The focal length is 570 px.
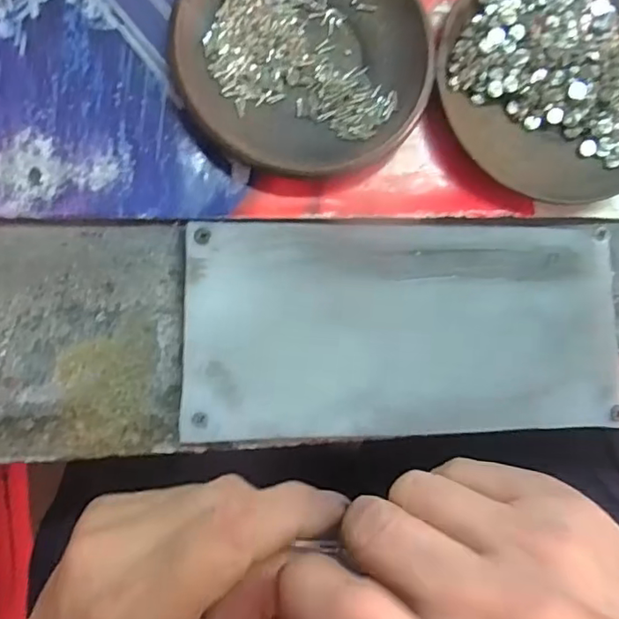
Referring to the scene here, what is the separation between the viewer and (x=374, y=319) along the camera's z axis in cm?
25.3

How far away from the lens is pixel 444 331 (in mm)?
260

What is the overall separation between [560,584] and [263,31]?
0.236m

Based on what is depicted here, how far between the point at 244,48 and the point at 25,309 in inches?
5.86

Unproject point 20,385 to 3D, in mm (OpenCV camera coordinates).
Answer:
(-123, 32, 247)

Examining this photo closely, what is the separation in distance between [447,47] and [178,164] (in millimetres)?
134

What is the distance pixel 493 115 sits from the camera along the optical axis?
266 millimetres

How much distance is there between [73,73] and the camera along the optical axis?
250 millimetres

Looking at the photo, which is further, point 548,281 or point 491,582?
point 548,281

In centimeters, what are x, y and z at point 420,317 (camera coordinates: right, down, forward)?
(5.0, 0.3, 25.8)

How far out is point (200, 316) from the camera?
0.246 m

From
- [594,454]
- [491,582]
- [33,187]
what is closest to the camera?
[491,582]

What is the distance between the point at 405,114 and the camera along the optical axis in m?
0.253

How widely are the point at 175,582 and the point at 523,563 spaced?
92mm

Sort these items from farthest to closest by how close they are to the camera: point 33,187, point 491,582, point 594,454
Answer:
point 594,454, point 33,187, point 491,582

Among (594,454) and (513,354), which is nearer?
(513,354)

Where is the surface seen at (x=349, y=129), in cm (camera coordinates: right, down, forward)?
(1.8, -8.1, 25.3)

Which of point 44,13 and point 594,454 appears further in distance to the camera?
point 594,454

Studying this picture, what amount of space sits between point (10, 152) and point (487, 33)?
21.8cm

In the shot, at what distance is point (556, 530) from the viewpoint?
15.4 cm

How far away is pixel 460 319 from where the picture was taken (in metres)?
0.262

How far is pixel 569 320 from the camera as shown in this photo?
0.267 meters

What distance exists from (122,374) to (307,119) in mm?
139
